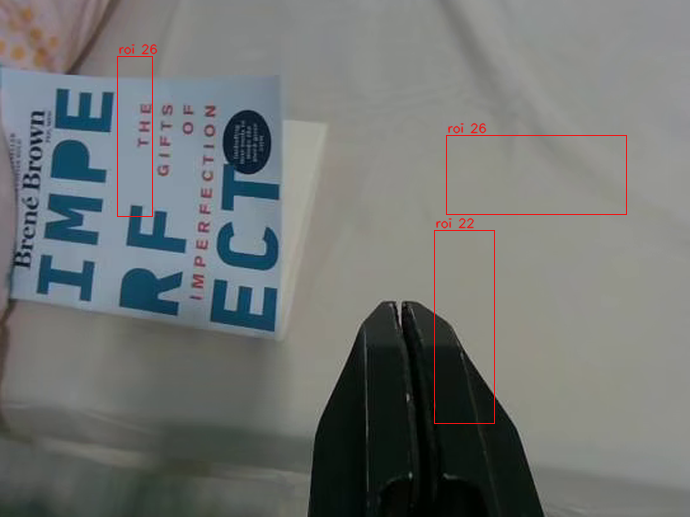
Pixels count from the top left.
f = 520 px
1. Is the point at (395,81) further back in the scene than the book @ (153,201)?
Yes
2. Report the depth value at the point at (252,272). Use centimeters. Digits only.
29.7
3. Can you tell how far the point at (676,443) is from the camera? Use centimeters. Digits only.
28.0
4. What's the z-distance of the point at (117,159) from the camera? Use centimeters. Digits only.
32.3
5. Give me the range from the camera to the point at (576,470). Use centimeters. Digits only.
28.4
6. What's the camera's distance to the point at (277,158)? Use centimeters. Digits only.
28.6
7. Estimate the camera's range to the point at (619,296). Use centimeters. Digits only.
30.5
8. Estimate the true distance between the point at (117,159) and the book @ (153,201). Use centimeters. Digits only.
3.7
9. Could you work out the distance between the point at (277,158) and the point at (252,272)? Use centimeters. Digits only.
6.7
